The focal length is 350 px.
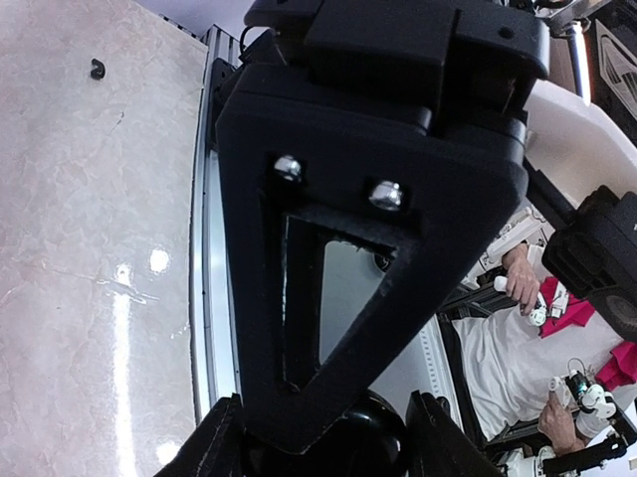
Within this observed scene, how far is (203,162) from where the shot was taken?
1.260 feet

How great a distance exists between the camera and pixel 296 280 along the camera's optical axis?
80mm

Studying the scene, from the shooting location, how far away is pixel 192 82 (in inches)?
16.84

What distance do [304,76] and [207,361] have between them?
0.901 feet

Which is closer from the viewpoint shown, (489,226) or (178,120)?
(489,226)

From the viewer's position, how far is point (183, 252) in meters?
0.312

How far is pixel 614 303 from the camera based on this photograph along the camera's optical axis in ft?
0.243

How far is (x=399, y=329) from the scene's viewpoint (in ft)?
0.215

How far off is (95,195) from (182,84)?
225 mm

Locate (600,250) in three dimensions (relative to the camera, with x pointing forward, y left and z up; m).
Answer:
(0.068, -0.070, -0.003)

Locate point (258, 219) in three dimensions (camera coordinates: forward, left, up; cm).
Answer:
(6.6, 1.2, 0.4)

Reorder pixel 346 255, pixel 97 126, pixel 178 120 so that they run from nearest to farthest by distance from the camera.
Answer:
pixel 97 126
pixel 178 120
pixel 346 255

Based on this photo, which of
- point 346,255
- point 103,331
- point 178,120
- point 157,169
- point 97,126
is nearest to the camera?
point 103,331

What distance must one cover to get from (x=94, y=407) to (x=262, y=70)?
0.243 m

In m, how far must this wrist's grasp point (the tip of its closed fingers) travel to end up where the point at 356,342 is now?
0.041

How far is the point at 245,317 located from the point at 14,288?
22.0 centimetres

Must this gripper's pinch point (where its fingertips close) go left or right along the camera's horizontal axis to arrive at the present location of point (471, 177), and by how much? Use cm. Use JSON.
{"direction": "right", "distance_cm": 2.1}

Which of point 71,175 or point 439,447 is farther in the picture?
point 71,175

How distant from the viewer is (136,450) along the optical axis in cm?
19.6

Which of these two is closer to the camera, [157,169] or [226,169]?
[226,169]

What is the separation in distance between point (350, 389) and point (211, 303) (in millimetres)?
265

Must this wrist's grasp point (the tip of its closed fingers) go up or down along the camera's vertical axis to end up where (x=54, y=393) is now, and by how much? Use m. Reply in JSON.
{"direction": "down", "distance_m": 0.051}

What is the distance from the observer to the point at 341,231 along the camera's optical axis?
69mm

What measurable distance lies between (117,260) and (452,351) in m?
0.778

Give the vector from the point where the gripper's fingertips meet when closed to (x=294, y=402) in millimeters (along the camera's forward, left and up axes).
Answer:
(-20, 7, 13)

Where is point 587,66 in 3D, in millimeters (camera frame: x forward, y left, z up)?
(2409, -2590, 1674)

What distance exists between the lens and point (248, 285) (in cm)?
7.0
